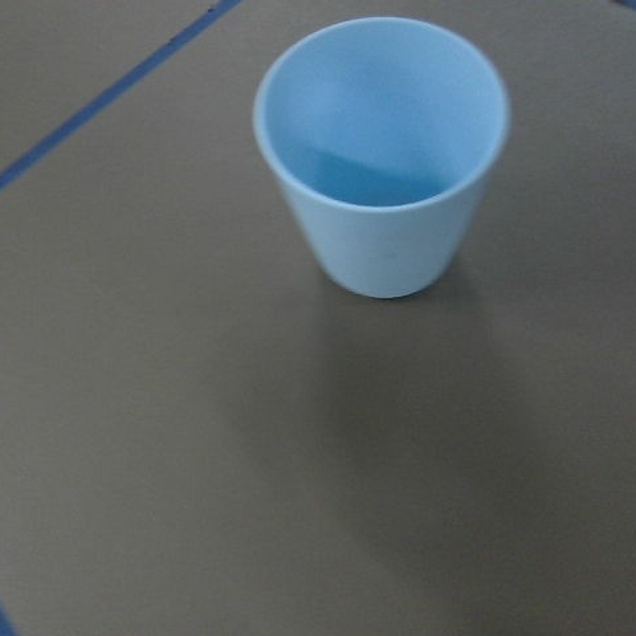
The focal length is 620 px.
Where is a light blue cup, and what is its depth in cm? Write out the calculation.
Pixel: (382, 113)
Opposite edges: (334, 25), (453, 255)
Size in the image = sqrt((453 - 334)**2 + (255 - 25)**2) = 259 px
Actual size ~ 9.3 cm
Distance = focal length * actual size / size in the image = 620 * 9.3 / 259 = 22.3 cm
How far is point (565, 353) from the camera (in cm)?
23.9
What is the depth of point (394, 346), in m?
0.255
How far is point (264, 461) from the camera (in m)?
0.248
